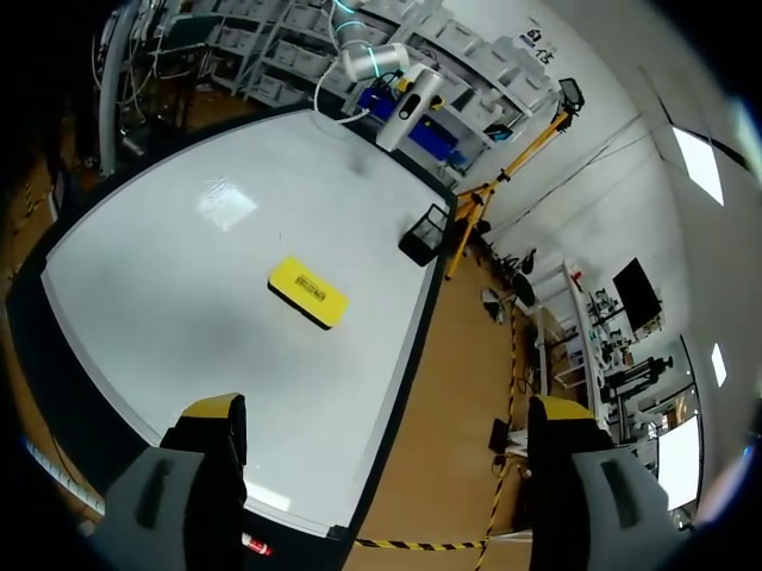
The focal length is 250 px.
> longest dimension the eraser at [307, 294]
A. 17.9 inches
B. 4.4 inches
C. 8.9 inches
B.
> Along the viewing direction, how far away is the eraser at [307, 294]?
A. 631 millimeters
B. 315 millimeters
B.
